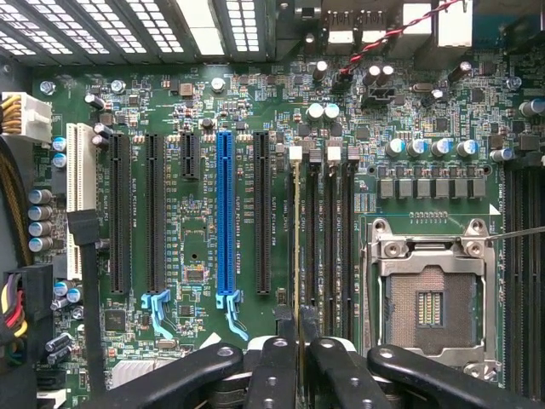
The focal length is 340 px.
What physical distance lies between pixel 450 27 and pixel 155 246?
0.621 feet

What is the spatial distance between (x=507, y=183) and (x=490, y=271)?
0.051 meters

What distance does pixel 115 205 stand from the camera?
18.7 cm

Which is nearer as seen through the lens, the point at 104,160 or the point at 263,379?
the point at 263,379

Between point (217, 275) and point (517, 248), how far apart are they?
171mm

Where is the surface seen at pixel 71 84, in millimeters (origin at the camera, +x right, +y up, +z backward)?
(-118, 73, -196)

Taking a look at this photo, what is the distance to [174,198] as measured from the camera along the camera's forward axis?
0.195 meters

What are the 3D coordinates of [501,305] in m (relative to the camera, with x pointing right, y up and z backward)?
(0.133, -0.056, -0.192)

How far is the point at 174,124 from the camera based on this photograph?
19.4 cm

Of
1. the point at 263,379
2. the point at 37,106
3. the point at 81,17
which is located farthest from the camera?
the point at 37,106

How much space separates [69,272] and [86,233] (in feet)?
0.084

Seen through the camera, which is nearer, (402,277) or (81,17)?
(81,17)

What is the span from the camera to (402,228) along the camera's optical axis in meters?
0.193

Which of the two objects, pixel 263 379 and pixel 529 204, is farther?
pixel 529 204

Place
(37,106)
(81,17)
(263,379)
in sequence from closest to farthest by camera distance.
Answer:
1. (263,379)
2. (81,17)
3. (37,106)

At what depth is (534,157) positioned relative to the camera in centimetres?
17.3

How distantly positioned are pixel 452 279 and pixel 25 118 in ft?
0.817

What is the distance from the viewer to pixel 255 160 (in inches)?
7.33

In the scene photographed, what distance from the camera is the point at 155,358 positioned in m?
0.195

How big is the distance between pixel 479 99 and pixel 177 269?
0.201m

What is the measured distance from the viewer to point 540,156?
0.569 ft

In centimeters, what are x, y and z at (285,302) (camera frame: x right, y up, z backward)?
(0.8, -5.4, -19.4)

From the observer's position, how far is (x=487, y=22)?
0.603 feet
